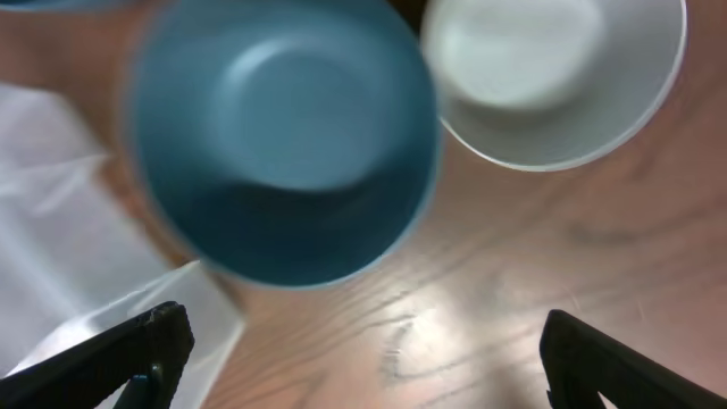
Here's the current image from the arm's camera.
end effector advance needed to reach the blue bowl at (286,147): 17.3 centimeters
the blue bowl at (286,147) side relative to gripper (left/right): left
